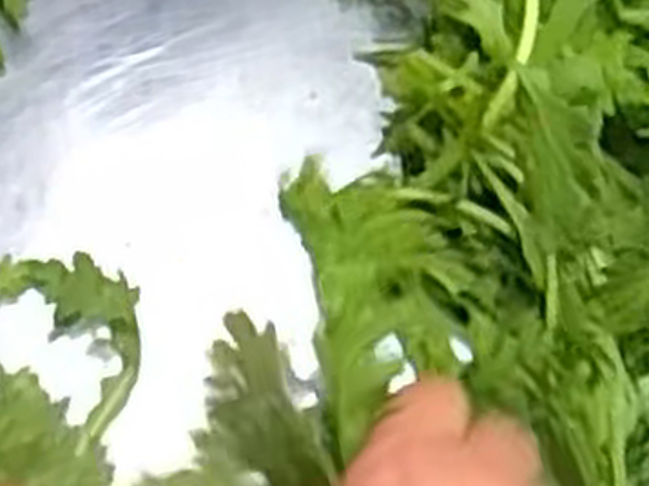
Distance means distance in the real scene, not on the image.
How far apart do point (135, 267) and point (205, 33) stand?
0.374 feet

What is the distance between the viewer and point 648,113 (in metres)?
0.471

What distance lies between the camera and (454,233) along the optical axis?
501mm

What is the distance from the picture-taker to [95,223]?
20.72 inches

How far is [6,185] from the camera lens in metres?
0.532

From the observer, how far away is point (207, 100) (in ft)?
1.844

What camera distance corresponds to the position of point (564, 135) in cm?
44.5

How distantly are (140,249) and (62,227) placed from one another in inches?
1.20

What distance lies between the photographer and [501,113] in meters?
0.475

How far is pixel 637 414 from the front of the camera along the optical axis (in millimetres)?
427

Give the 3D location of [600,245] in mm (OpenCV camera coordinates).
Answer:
(91, 0, 477)

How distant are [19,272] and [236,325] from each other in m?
0.115

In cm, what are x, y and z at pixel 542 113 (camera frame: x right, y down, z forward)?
(6.8, -4.1, 44.2)

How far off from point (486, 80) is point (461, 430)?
5.41 inches

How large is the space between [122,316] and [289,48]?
142mm

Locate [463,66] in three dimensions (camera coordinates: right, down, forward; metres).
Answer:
(0.046, -0.059, 0.470)

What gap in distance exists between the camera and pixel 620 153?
495 millimetres

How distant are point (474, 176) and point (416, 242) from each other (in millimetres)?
38
